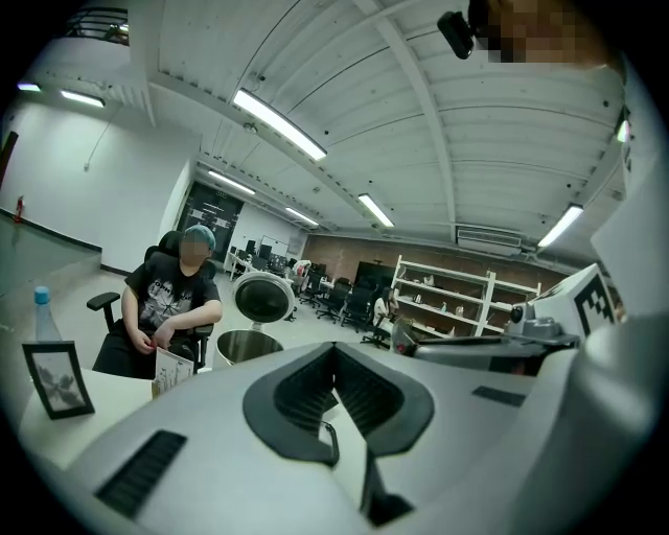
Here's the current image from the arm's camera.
(1) Tell me the distance from the camera to the surface at [386, 141]. Use meters.
Solution: about 1.6 m
(2) Which object lies further away from the lens, the surface at [216, 299] or the surface at [286, 269]?
Solution: the surface at [286, 269]
(3) Let me know the depth of the surface at [435, 334]. Use meters.
Solution: about 2.7 m
(4) Is the camera closer to the surface at [390, 162] than to the surface at [362, 250]? Write 1 for yes and 0 for no.
Solution: 1
(5) Where along the depth axis is the surface at [223, 357], counting from the camera (meters)?
Solution: about 0.2 m
(6) I'm wondering how far the surface at [223, 357] is from the surface at [286, 269]. Use meters.
Solution: about 2.9 m
(7) Judging from the image, how far is the surface at [435, 334] from the surface at [362, 250] (meters)?
Solution: about 3.0 m
